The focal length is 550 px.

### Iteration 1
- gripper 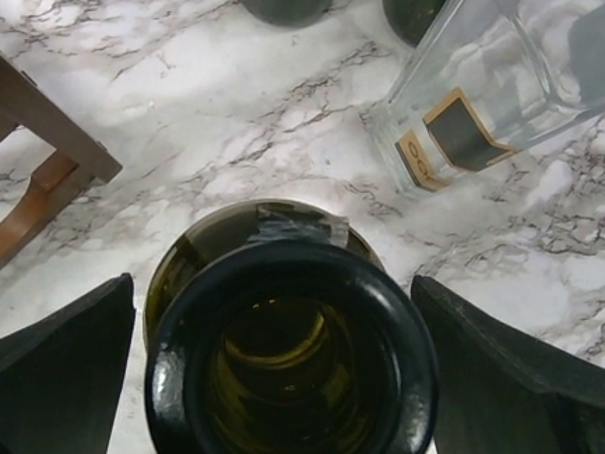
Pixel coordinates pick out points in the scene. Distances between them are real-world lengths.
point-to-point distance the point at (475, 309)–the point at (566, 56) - 9.2 cm
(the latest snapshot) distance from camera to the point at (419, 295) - 14.2 cm
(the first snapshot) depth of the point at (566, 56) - 16.4 cm

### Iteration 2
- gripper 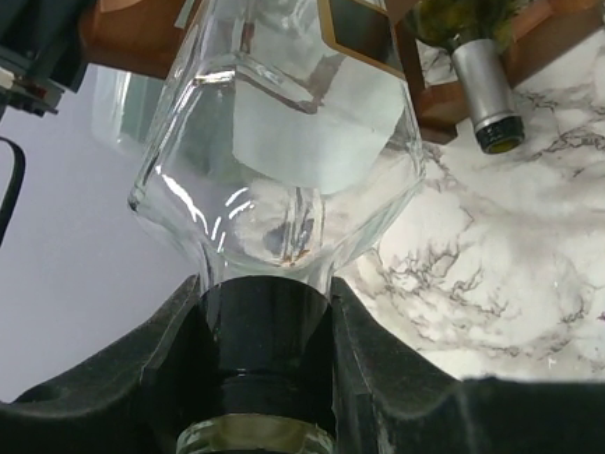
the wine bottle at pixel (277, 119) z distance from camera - 12.5 cm
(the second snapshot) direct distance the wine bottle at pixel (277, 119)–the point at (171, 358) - 5.8 cm

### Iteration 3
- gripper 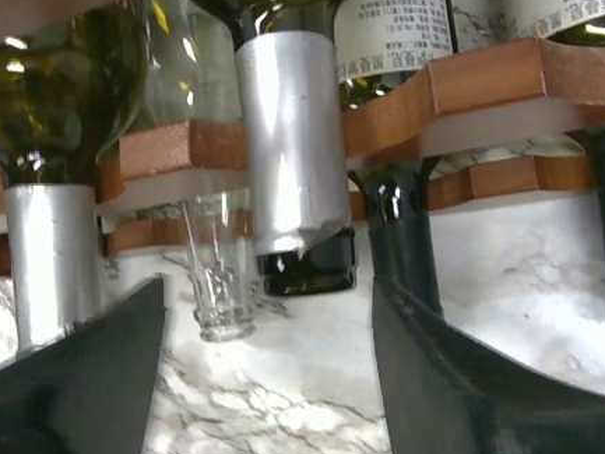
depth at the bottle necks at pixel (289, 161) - 14.0 cm
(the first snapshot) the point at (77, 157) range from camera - 27.9 cm
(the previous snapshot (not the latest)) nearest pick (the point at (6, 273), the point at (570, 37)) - the point at (570, 37)
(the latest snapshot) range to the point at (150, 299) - 12.9 cm
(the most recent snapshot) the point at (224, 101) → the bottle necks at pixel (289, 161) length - 14.1 cm
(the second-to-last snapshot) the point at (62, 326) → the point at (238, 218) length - 64.4 cm
